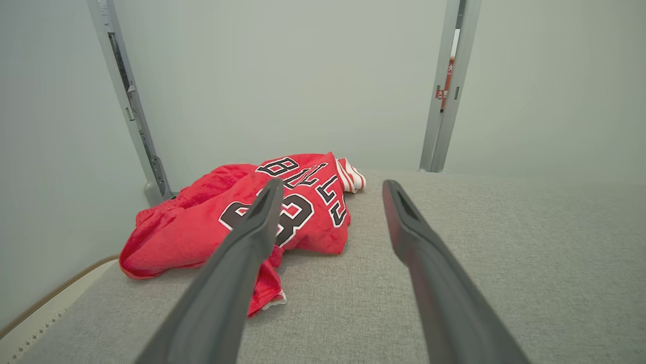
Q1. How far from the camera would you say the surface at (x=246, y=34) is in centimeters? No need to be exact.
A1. roughly 69 cm

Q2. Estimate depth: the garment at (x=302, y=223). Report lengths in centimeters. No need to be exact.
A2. roughly 27 cm

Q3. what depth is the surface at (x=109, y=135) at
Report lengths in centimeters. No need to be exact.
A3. roughly 58 cm

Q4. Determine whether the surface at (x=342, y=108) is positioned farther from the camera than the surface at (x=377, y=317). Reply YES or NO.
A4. YES

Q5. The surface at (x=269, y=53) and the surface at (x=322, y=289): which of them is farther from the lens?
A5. the surface at (x=269, y=53)

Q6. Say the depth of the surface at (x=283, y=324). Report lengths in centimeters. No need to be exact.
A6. roughly 22 cm

